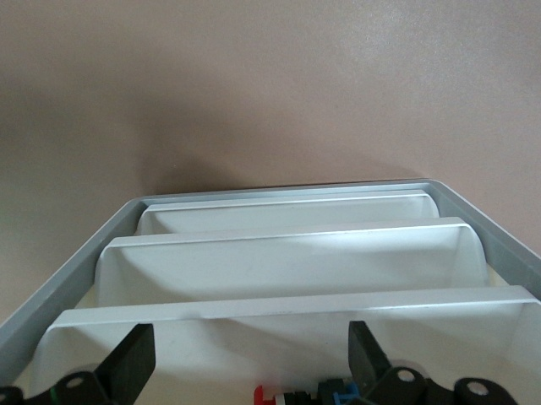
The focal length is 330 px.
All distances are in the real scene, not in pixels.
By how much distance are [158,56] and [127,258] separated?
16.1cm

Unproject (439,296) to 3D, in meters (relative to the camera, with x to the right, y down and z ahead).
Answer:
(0.084, 0.046, 0.164)

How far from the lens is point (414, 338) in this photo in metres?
0.169

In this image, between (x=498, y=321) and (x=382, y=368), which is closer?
(x=382, y=368)

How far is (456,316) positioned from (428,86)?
18.9 centimetres

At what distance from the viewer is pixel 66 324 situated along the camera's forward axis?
0.551 ft

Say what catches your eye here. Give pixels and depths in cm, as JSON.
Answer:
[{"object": "cabinet", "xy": [279, 253], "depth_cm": 23.0}]

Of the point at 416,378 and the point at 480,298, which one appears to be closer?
the point at 416,378

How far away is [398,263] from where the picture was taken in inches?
9.12

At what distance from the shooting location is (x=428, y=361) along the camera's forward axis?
0.176 metres

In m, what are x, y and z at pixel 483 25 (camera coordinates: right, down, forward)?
(0.159, -0.137, 0.246)

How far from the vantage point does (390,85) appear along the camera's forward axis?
266 millimetres

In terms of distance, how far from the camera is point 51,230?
1.102 ft

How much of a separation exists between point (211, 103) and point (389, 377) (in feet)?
0.789

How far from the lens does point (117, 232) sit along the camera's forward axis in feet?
0.838

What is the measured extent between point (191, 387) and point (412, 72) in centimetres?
27.7

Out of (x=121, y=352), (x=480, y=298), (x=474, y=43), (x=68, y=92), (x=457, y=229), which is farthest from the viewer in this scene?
(x=68, y=92)

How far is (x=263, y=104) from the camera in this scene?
0.904 ft
